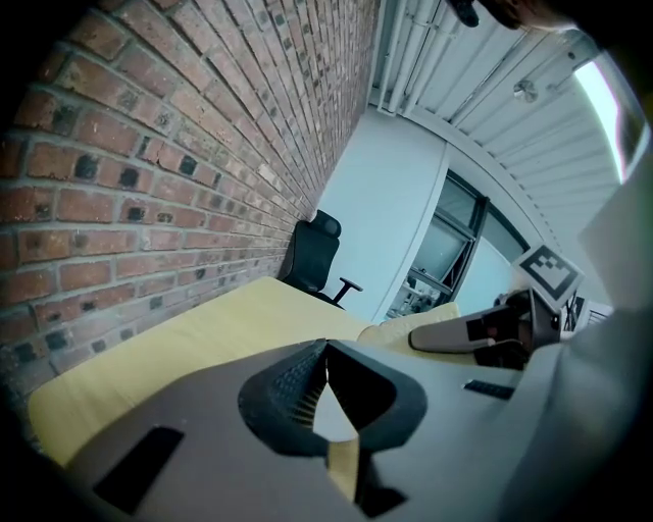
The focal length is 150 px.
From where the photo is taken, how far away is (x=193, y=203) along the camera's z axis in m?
0.307

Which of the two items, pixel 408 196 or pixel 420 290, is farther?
pixel 420 290

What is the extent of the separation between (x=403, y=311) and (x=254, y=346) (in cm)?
228.9

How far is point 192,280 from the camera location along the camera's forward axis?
1.329ft

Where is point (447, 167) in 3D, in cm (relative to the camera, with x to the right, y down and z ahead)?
(143.3, -112.7, 136.5)

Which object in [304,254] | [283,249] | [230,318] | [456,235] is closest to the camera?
[230,318]

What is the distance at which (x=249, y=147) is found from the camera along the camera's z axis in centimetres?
38.6

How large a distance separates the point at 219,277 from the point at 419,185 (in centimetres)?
192.7

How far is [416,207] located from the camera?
1459mm

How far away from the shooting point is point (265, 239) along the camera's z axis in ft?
2.646

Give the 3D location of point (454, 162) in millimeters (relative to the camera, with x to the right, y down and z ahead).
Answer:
(1713, -1340, 1477)

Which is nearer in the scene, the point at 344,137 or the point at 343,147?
the point at 344,137

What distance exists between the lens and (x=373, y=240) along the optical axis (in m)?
1.531

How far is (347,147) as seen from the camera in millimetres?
1440

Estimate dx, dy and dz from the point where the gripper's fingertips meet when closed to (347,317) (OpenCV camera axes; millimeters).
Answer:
(63, 127, 377)

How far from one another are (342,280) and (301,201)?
798mm

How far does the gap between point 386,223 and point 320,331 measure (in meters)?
1.434

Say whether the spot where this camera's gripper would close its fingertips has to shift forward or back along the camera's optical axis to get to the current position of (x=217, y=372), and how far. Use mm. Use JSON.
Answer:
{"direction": "back", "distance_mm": 54}

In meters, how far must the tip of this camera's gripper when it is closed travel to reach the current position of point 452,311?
0.146

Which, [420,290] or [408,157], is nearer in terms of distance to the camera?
[408,157]

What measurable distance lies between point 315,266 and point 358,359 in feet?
4.305

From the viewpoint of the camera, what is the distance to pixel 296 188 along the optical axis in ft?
2.848

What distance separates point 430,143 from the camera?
53.15 inches

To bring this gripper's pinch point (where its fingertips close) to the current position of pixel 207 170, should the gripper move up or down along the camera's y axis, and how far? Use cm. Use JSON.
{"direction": "up", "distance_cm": 28.9}

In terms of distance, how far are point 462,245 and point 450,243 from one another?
9.17 inches

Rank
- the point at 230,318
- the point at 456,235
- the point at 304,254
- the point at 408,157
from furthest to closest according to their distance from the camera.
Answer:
the point at 456,235 > the point at 408,157 > the point at 304,254 > the point at 230,318

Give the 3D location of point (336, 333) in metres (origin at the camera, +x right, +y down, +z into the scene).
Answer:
(0.026, 0.178, 0.365)
